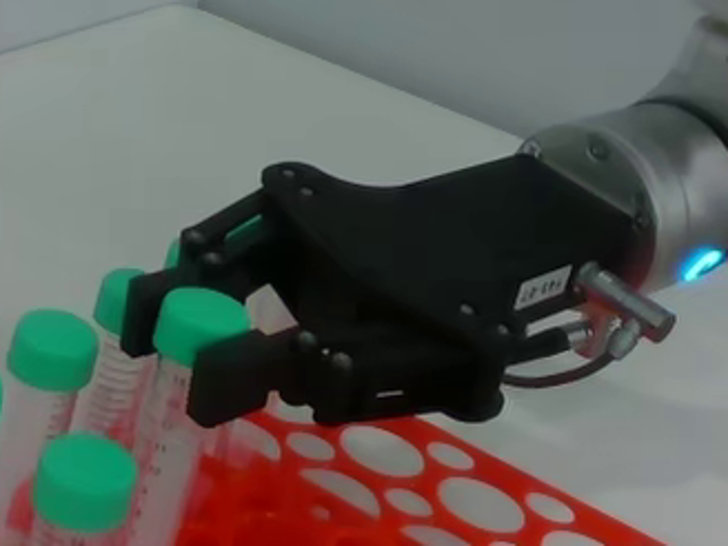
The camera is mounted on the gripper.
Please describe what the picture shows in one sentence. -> A robotic arm with a black gripper is positioned around a green-capped plastic tube, with other similar tubes nearby and a red perforated rack below.
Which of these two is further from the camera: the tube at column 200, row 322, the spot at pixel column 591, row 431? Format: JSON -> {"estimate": "spot at pixel column 591, row 431"}
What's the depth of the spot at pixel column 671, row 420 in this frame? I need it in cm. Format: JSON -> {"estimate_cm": 63.6}
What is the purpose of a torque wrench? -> A torque wrench is used to tighten a fastener to a specified torque.
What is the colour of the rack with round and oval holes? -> The rack is red.
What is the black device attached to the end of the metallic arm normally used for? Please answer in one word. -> Gripping
